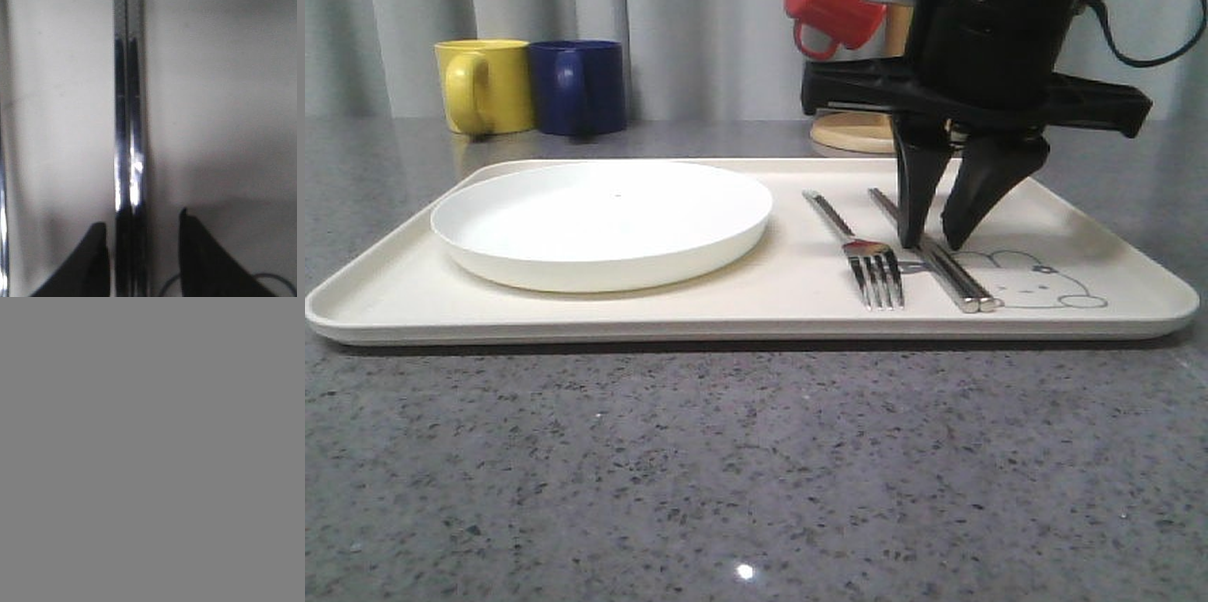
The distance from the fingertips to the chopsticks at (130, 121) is 4.0 centimetres.
